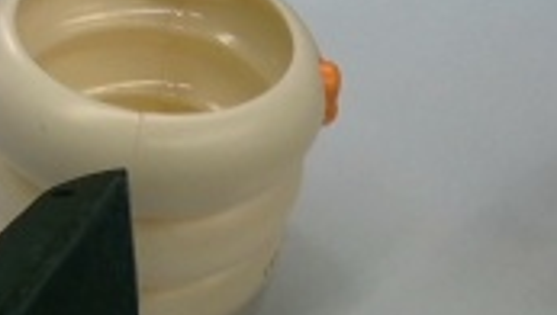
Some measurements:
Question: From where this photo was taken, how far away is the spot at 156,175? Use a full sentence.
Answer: In this image, the depth of the spot at 156,175 is roughly 17.6 centimeters.

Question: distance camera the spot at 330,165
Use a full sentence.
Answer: The estimated depth of the spot at 330,165 from the camera is 32.4 centimeters.

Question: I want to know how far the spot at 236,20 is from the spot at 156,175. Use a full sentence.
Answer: The distance from the spot at 236,20 to the spot at 156,175 is 8.2 centimeters.

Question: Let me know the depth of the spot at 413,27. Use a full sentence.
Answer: The spot at 413,27 appears at a camera distance of 42.5 centimeters.

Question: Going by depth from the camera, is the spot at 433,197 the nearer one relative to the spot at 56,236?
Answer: no

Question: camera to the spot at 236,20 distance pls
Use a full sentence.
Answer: Looking through the camera, the spot at 236,20 is about 23.9 centimeters away.

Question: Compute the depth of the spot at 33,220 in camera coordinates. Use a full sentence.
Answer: Relative to the camera, the spot at 33,220 sits at a depth of 8.4 centimeters.

